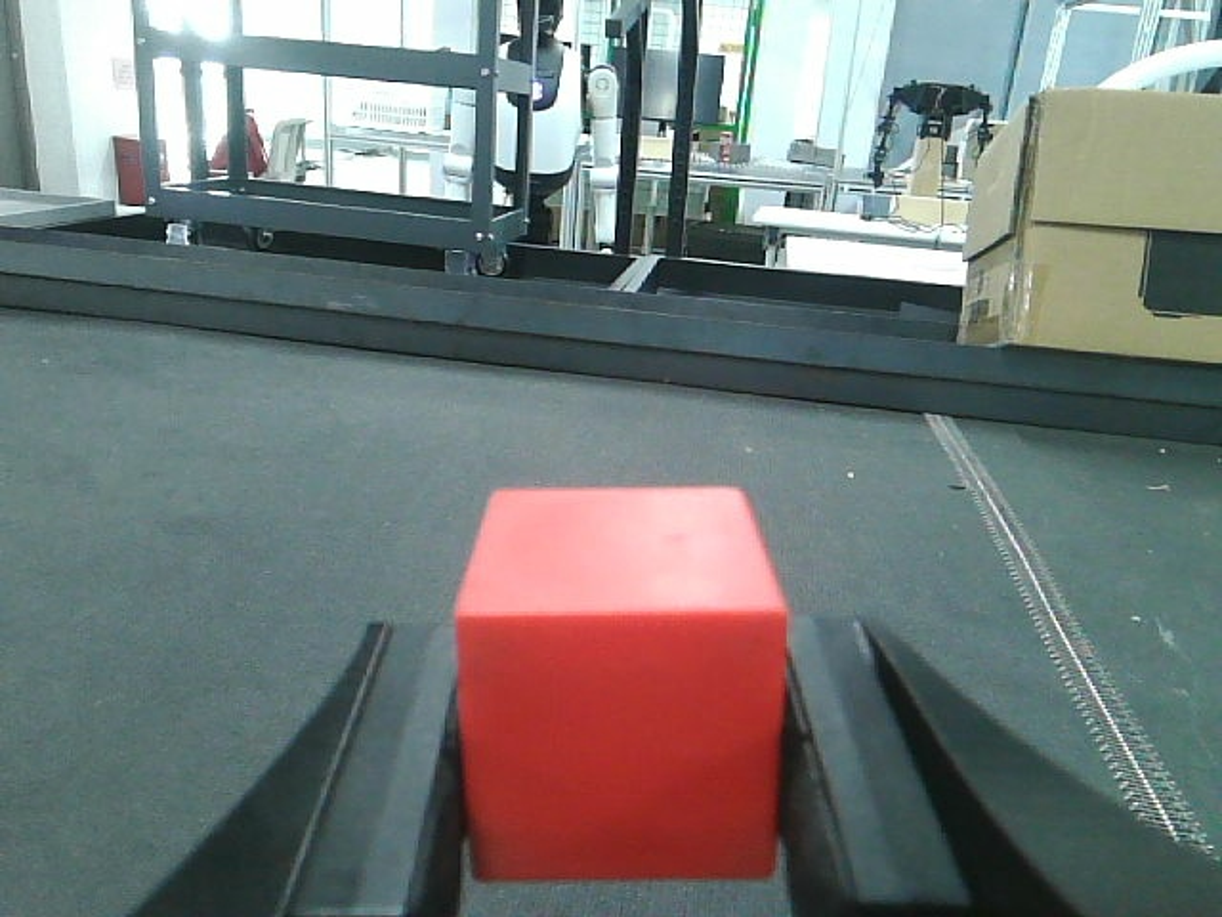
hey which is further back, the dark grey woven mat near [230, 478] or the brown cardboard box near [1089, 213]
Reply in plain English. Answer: The farther one is the brown cardboard box.
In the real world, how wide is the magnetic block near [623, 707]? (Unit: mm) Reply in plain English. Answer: 33 mm or so.
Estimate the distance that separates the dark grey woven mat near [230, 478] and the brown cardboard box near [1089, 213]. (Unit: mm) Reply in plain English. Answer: Approximately 788 mm.
